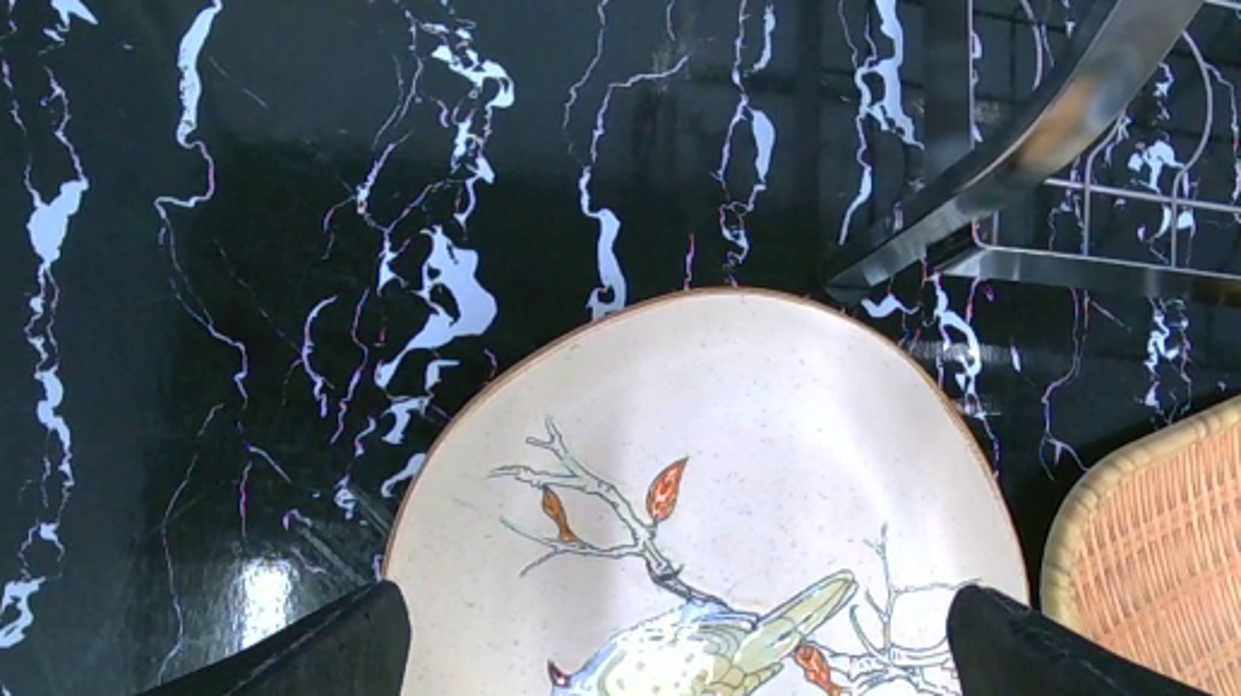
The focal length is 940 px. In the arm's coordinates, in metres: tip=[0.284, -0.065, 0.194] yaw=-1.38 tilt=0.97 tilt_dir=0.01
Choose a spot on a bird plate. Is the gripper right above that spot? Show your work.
Bird plate: pixel (685, 546)
Going straight down, the gripper lands at: (568, 587)
Offset right in the picture ~ 0.036 m
Offset up in the picture ~ 0.013 m
Picture right, in the arm's axes = (cos(yaw), sin(yaw)) = (cos(-1.38), sin(-1.38)) = (0.190, -0.982)
Picture up, in the arm's axes = (-sin(yaw), cos(yaw)) = (0.982, 0.190)
Move = offset right * picture right + offset up * picture up = 0.036 * (0.190, -0.982) + 0.013 * (0.982, 0.190) = (0.020, -0.033) m
New position = tip + move = (0.284, -0.065) + (0.020, -0.033) = (0.304, -0.098) m
Distance to move = sqrt(0.020**2 + (-0.033)**2) = 0.039 m
Lined up (within 0.02 m)? 0.039 >= 0.02, so no
